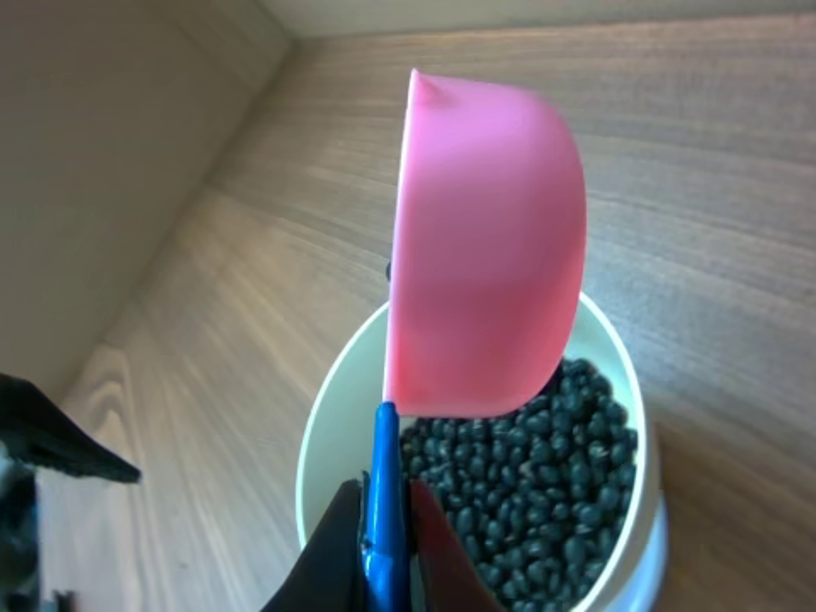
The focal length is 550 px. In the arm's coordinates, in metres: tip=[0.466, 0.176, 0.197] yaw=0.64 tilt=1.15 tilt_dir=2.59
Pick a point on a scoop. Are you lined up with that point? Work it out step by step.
Scoop: pixel (488, 235)
Going straight down, the gripper lands at: (609, 576)
Error right in the picture: about 0.028 m (measured parallel to the ground, though from here the point appears left of the landing spot)
Error up in the picture: about 0.041 m
Picture right, in the arm's axes = (cos(yaw), sin(yaw)) = (cos(0.64), sin(0.64)) = (0.802, 0.597)
Picture up, in the arm's axes = (-sin(yaw), cos(yaw)) = (-0.597, 0.802)
Move = error right * picture right + error up * picture up = 0.028 * (0.802, 0.597) + 0.041 * (-0.597, 0.802) = (-0.002, 0.050) m
Goal = tip + move = (0.466, 0.176) + (-0.002, 0.050) = (0.464, 0.226) m
Distance to move = sqrt((-0.002)^2 + 0.050^2) = 0.050 m
Lined up (within 0.02 m)? 0.050 >= 0.02, so no
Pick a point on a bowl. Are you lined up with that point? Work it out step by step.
Bowl: pixel (337, 441)
Going straight down, the gripper lands at: (609, 576)
Error right in the picture: about -0.135 m
Error up in the picture: about 0.077 m
Picture right, in the arm's axes = (cos(yaw), sin(yaw)) = (cos(0.64), sin(0.64)) = (0.802, 0.597)
Picture up, in the arm's axes = (-sin(yaw), cos(yaw)) = (-0.597, 0.802)
Move = error right * picture right + error up * picture up = -0.135 * (0.802, 0.597) + 0.077 * (-0.597, 0.802) = (-0.154, -0.019) m
Goal = tip + move = (0.466, 0.176) + (-0.154, -0.019) = (0.312, 0.157) m
Distance to move = sqrt((-0.154)^2 + (-0.019)^2) = 0.155 m
Lined up (within 0.02 m)? 0.155 >= 0.02, so no
